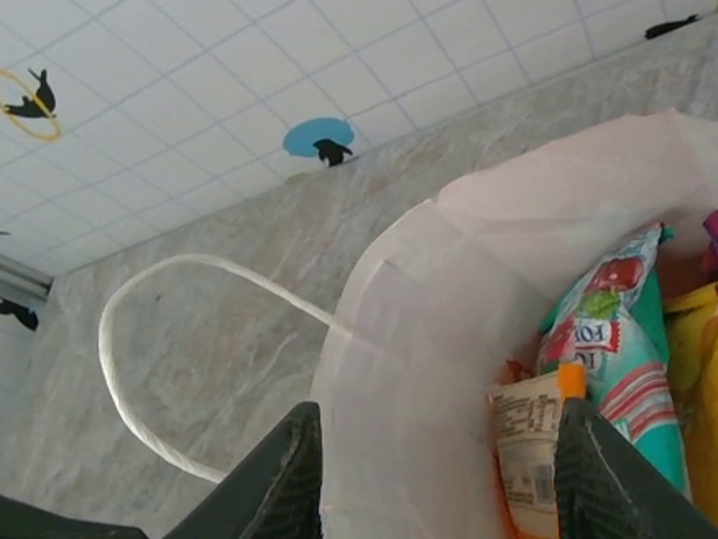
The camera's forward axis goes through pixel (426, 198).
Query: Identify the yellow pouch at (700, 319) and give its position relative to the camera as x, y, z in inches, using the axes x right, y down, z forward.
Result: (4.9, 2.2, 11.4)
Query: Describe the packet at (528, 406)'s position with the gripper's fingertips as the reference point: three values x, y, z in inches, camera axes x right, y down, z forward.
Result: (1.7, 2.4, 7.9)
